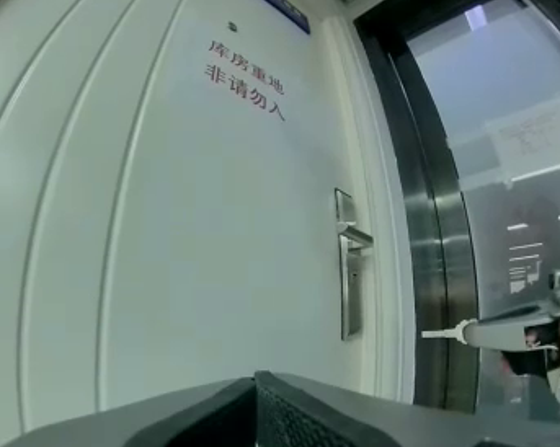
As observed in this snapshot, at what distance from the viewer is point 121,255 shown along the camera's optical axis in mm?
231

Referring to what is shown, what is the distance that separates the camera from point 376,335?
1.651 feet

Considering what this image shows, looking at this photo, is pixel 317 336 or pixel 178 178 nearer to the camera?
pixel 178 178

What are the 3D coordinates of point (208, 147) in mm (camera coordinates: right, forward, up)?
(-104, 351, 114)

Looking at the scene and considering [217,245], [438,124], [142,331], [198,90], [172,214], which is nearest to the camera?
[142,331]

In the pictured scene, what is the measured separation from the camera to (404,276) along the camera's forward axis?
0.683 metres

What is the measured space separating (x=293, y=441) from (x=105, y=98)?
15.00 inches

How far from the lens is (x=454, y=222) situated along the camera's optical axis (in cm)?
80.8

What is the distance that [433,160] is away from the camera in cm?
91.5

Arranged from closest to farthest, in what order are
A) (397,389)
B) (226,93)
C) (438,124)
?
(226,93) → (397,389) → (438,124)

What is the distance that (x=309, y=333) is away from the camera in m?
0.401

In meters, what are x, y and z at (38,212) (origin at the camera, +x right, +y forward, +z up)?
(-0.238, 0.181, 0.019)

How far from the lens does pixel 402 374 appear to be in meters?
0.513

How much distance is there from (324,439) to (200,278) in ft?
0.848

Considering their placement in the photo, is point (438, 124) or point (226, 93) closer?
point (226, 93)

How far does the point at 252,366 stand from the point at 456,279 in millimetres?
788

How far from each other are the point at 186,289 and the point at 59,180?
0.191 metres

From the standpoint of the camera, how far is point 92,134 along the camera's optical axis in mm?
237

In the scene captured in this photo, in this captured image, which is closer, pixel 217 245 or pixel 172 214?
pixel 172 214

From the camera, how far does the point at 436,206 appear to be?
864mm

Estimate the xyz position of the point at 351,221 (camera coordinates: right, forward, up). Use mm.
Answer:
(170, 581, 8)

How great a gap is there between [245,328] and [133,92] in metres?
0.363

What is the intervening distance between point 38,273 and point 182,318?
16.3 centimetres
